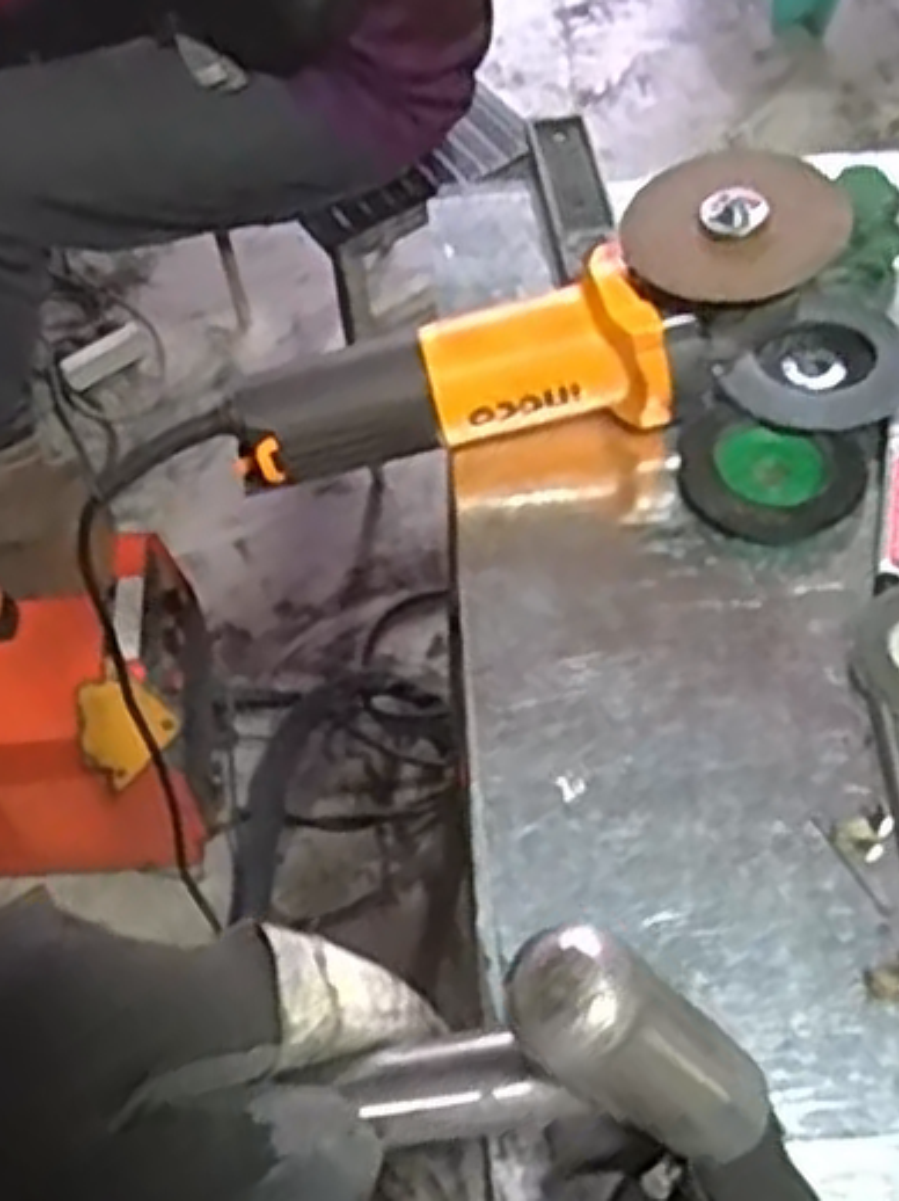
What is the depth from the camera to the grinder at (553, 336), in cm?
68.3
